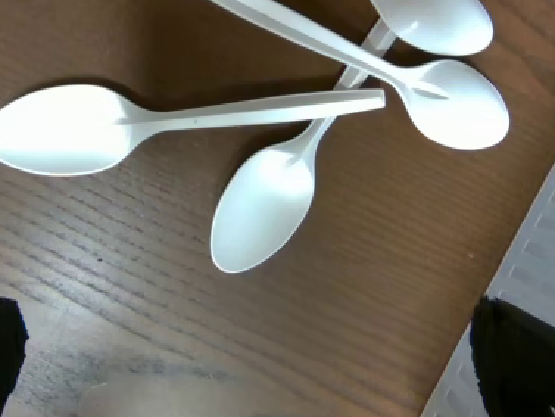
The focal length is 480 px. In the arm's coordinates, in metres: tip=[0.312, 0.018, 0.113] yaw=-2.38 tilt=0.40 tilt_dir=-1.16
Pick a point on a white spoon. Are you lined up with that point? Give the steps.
White spoon: at (66, 131)
Going straight down, the gripper lands at: (200, 207)
Offset right in the image ≈ -0.057 m
Offset up in the image ≈ 0.035 m
Image right, in the arm's axes = (cos(yaw), sin(yaw)) = (cos(-2.38), sin(-2.38)) = (-0.724, -0.690)
Image up, in the arm's axes = (-sin(yaw), cos(yaw)) = (0.690, -0.724)
Move = offset right × image right + offset up × image up = -0.057 × (-0.724, -0.690) + 0.035 × (0.690, -0.724) = (0.065, 0.014) m
Target = tip + move = (0.312, 0.018) + (0.065, 0.014) = (0.377, 0.032) m
Length of the move = √(0.065² + 0.014²) = 0.066 m
Lined up (within 0.02 m)? 0.066 ≥ 0.02, so no
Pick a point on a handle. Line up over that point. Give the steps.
Handle: at (295, 108)
Going straight down, the gripper lands at: (200, 207)
Offset right in the image ≈ 0.039 m
Offset up in the image ≈ 0.045 m
Image right, in the arm's axes = (cos(yaw), sin(yaw)) = (cos(-2.38), sin(-2.38)) = (-0.724, -0.690)
Image up, in the arm's axes = (-sin(yaw), cos(yaw)) = (0.690, -0.724)
Move = offset right × image right + offset up × image up = 0.039 × (-0.724, -0.690) + 0.045 × (0.690, -0.724) = (0.003, -0.059) m
Target = tip + move = (0.312, 0.018) + (0.003, -0.059) = (0.315, -0.041) m
Length of the move = √(0.003² + (-0.059)²) = 0.059 m
Lined up already (within 0.02 m)? 0.059 ≥ 0.02, so no
